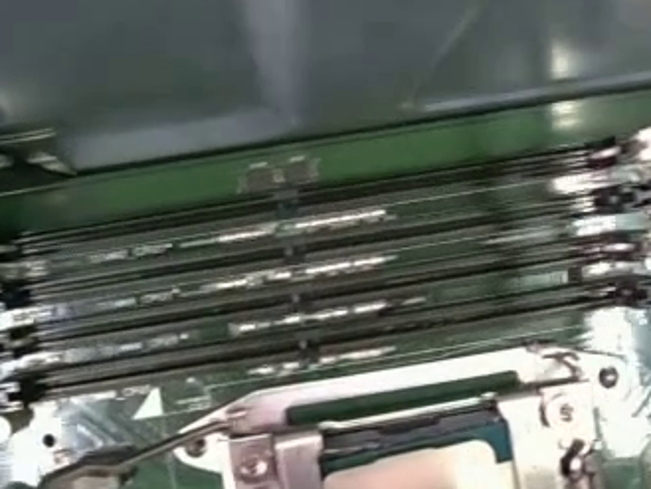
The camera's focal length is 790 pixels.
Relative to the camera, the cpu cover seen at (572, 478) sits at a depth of 0.171 m.
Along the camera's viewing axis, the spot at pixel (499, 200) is 0.174 m out.
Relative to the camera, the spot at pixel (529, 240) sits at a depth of 0.174 m.
